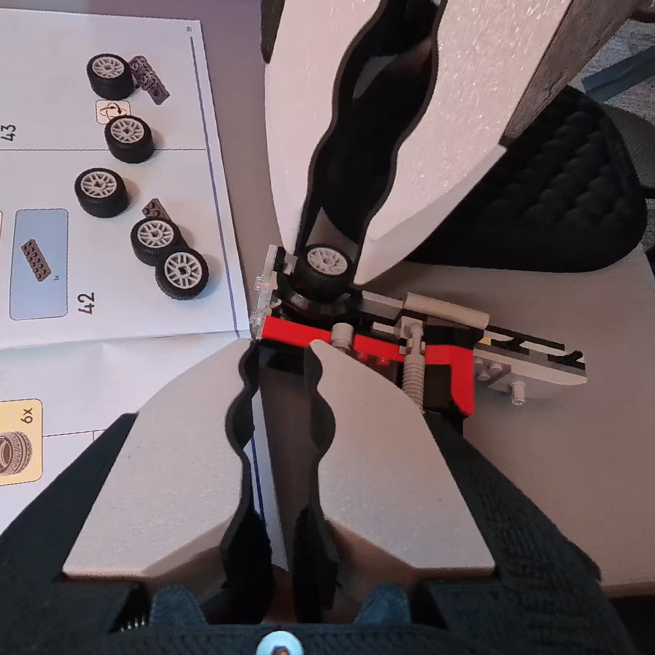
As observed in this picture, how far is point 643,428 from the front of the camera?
209 mm

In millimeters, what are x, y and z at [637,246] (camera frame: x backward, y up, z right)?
(-264, 42, 173)

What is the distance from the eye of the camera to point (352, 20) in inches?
4.72

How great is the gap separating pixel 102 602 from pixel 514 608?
0.058 metres

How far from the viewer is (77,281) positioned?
0.165 metres

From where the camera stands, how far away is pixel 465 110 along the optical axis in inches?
4.65

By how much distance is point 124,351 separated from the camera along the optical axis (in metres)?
0.157

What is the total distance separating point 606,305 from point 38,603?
268 mm

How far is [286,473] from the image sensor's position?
0.155m

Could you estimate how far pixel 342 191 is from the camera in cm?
20.7

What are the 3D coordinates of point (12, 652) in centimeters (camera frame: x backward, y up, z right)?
(-4.4, -4.2, -4.1)

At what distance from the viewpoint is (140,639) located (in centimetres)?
4.4

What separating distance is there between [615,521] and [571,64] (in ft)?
0.575

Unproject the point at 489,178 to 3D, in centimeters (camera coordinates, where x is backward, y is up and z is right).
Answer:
(-22.7, 7.1, 7.7)

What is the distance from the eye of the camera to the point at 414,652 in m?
0.047
